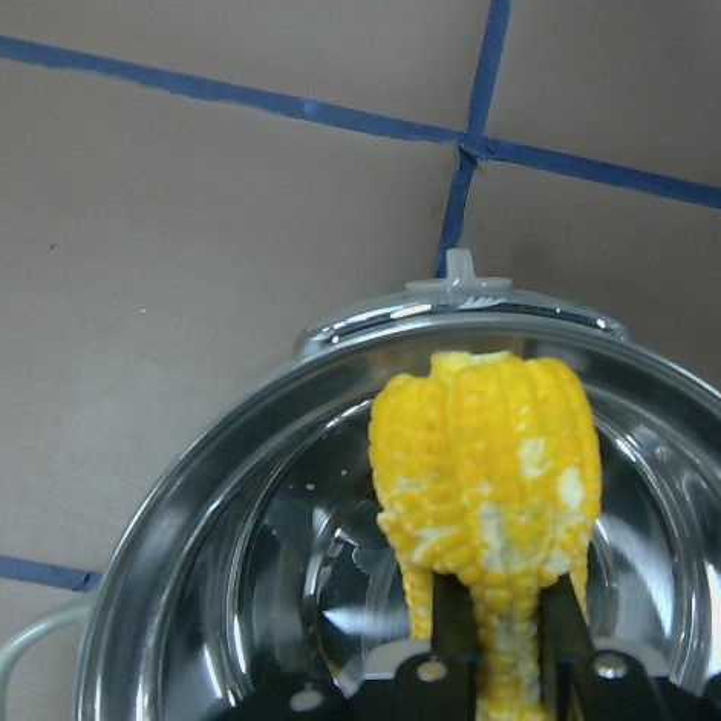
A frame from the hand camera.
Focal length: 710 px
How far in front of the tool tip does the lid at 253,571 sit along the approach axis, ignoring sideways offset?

3.4 in

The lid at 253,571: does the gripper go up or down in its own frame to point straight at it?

down

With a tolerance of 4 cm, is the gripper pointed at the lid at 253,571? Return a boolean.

false

